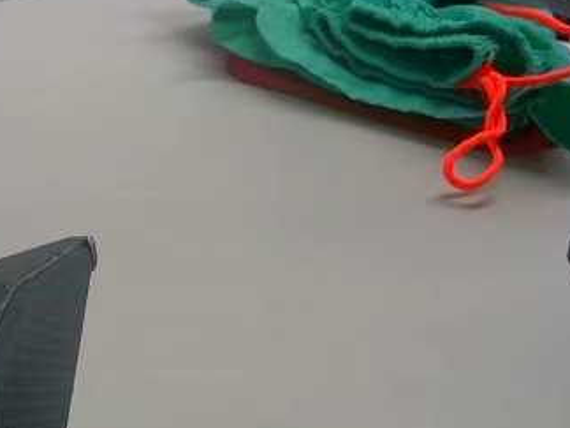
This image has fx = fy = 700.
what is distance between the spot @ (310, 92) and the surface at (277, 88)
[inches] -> 0.8 inches
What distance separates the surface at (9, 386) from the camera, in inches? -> 2.7 inches
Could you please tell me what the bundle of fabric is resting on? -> The fabric bundle is resting on a plain, light grey surface.
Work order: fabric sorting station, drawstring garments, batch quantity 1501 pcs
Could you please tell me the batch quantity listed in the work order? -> 1501 pcs
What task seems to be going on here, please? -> Possibly handling or folding fabric items
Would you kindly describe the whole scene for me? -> A bunched, green fabric item with a bright orange-red cord lies at the top right, with a darker red layer beneath it. The cord ends in a knotted loop hanging over the pale grey surface, most of which is empty. A dark grey gripper finger is visible at the lower left.
